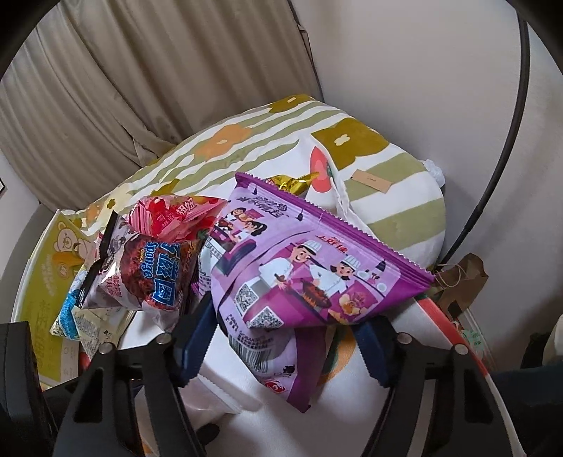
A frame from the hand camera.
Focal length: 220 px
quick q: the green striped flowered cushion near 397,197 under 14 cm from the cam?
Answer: no
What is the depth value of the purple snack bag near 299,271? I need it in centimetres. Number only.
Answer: 8.2
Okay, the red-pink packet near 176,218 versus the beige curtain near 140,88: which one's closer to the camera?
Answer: red-pink packet
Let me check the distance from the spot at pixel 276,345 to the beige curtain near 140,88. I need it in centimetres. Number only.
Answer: 112.5
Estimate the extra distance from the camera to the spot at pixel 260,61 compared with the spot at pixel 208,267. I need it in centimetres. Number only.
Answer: 65.5
